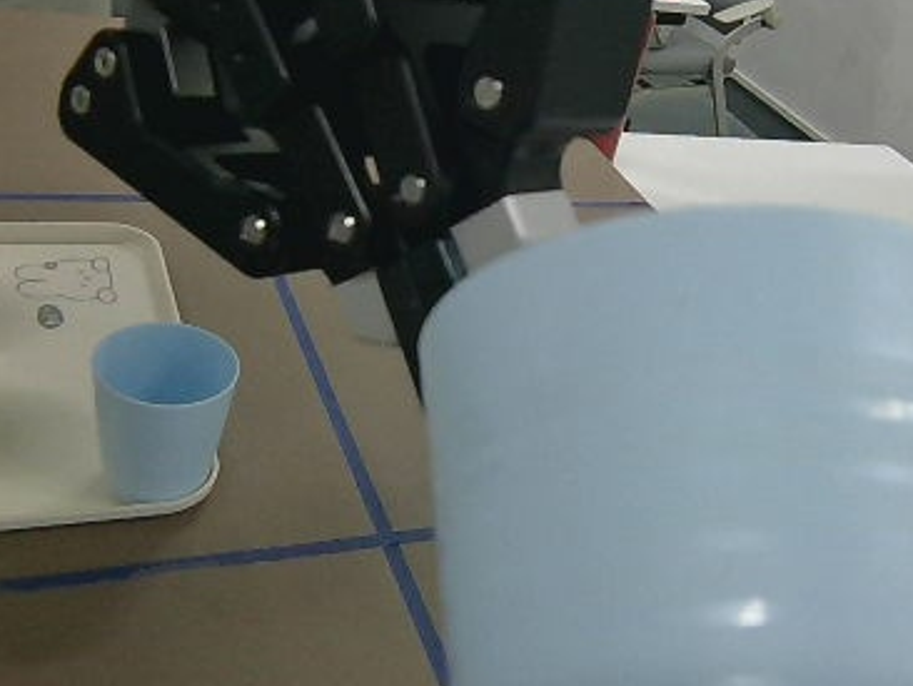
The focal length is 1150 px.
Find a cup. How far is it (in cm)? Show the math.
Position in the image: (165, 375)
Edges: (165, 323), (165, 500)
Apparent size = 500 - 323 = 177 px
Physical size ~ 9.8 cm
Depth = focal length * physical size / apparent size = 1150 * 9.8 / 177 = 63.7 cm
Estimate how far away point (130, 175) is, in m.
0.216
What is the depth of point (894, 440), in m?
0.127
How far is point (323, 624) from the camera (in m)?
0.604
